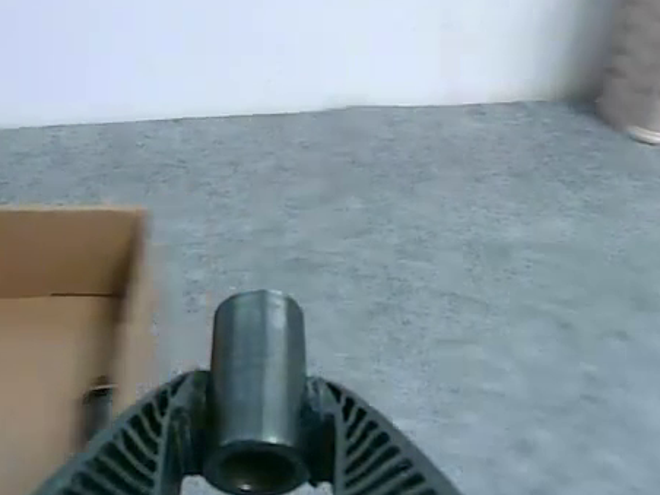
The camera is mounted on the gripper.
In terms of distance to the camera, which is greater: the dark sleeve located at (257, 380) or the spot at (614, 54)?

the spot at (614, 54)

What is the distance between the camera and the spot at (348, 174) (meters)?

0.410 m

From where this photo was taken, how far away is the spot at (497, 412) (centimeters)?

27.5 cm

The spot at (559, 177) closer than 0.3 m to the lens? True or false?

false

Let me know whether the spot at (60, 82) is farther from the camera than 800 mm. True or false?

false

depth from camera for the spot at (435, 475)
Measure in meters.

0.096 m

